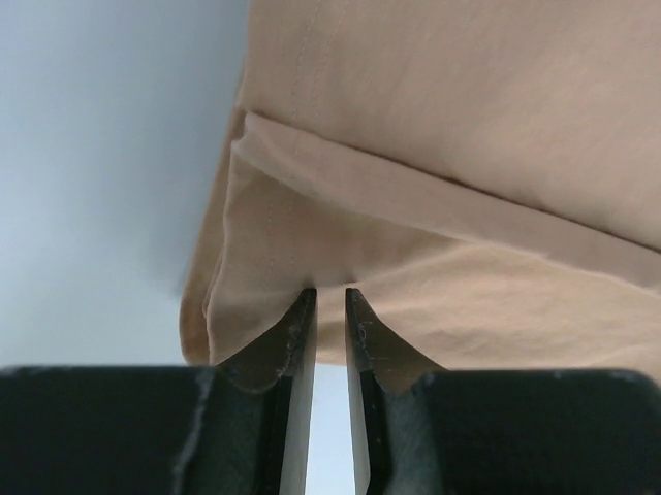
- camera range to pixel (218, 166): 12.8 centimeters
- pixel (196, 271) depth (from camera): 14.6 centimeters
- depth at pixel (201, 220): 14.3 centimeters
